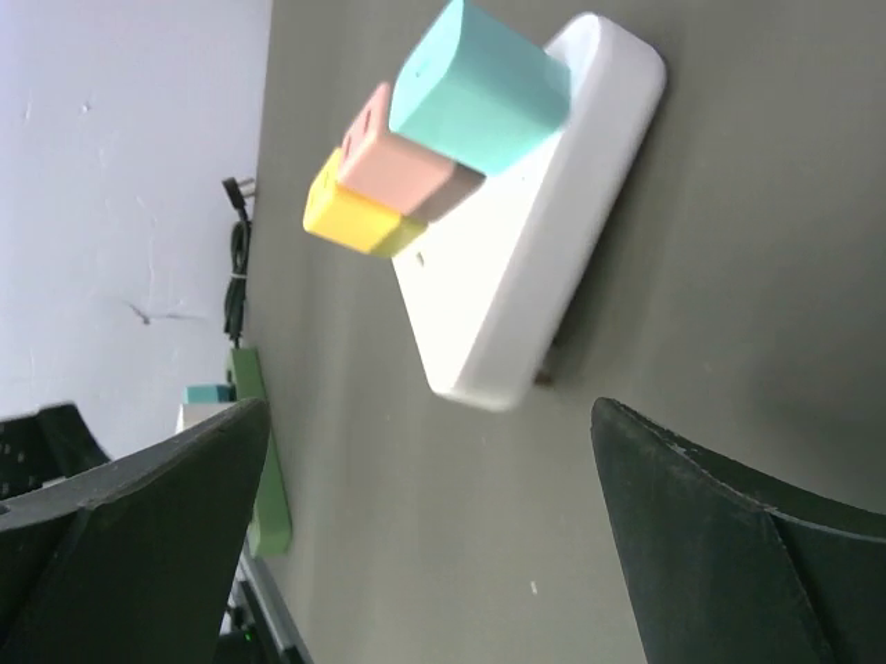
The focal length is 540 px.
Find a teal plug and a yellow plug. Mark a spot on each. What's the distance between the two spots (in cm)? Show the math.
Teal plug: pixel (481, 96), depth ~ 15.7 cm
Yellow plug: pixel (342, 217), depth ~ 23.0 cm
Offset in the image plane ~ 5.7 cm
Depth offset = 23.0 - 15.7 = 7.3 cm
Straight-line distance = sqrt(offset in the image plane**2 + depth offset**2) = sqrt(5.7**2 + 7.3**2) = 9.3 cm
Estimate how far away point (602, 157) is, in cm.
17.5
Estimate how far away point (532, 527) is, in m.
0.222
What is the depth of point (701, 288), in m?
0.165
